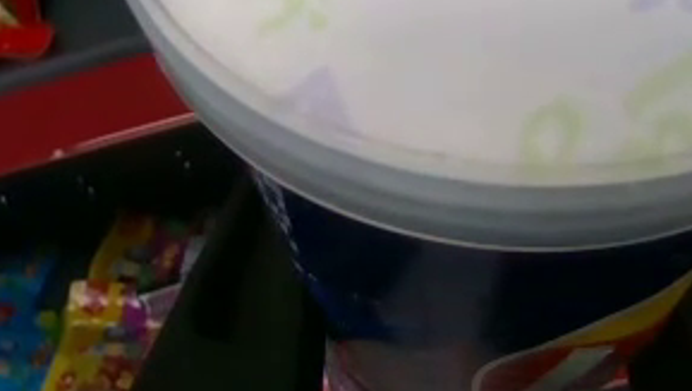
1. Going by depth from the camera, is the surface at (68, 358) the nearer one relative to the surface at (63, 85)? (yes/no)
No
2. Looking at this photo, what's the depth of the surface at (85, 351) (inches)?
The estimated depth of the surface at (85, 351) from the camera is 31.2 inches.
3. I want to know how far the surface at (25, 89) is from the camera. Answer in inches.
The z-distance from the camera to the surface at (25, 89) is 16.0 inches.
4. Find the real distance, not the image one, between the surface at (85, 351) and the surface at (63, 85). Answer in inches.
The distance separating the surface at (85, 351) and the surface at (63, 85) is roughly 18.0 inches.
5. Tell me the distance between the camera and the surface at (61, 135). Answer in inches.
The surface at (61, 135) sits 16.2 inches from the camera.
